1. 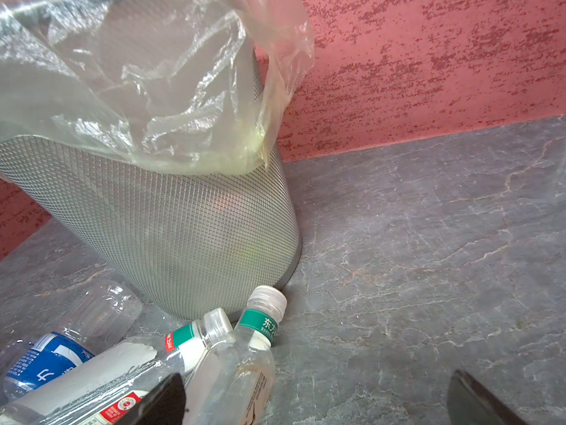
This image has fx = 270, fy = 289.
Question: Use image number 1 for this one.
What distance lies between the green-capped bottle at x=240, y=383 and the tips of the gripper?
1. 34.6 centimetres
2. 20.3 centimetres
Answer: 2.

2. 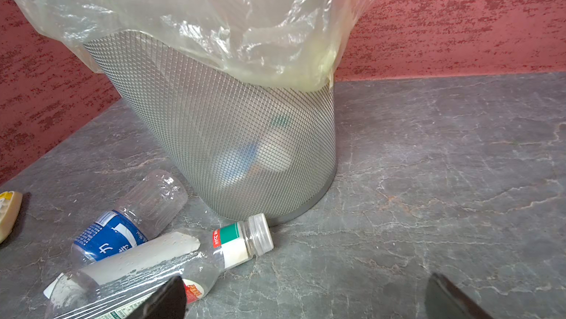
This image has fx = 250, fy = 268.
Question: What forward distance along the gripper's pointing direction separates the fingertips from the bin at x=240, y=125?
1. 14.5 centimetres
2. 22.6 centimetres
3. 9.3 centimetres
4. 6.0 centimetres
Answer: 1.

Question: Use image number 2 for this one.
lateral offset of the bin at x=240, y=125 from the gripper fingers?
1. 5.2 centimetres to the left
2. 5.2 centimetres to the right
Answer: 1.

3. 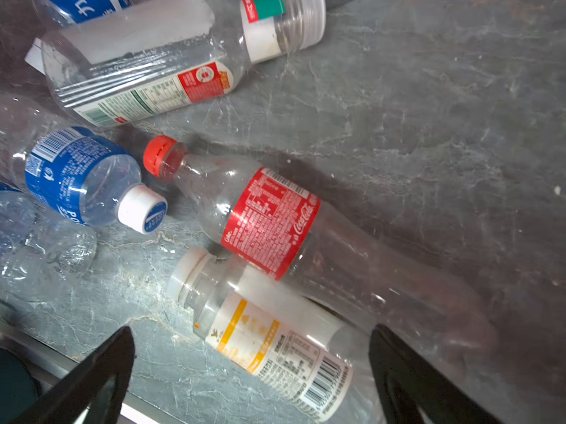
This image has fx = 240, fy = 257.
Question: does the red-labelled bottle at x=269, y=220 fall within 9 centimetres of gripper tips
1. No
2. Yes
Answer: 2.

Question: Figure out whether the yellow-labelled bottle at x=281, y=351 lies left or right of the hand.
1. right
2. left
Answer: 1.

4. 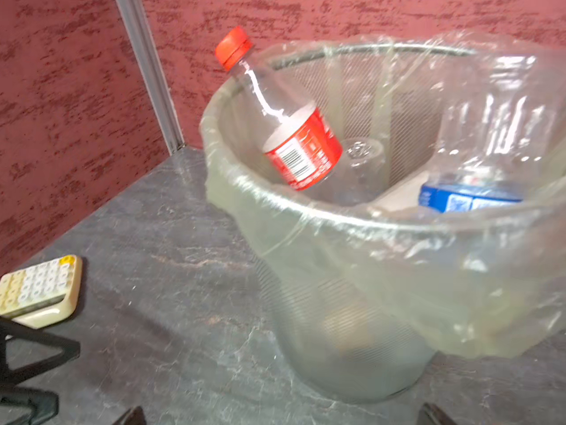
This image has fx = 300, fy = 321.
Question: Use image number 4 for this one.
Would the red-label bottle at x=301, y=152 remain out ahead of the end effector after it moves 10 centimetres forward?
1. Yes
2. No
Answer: 1.

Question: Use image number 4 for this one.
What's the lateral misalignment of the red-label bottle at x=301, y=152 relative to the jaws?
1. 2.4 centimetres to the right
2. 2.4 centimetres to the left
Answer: 1.

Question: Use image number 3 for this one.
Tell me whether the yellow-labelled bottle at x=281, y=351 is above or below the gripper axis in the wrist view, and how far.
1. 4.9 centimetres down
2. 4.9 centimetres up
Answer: 1.

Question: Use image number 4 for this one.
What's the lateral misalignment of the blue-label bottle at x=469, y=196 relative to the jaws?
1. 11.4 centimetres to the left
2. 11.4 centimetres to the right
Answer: 2.

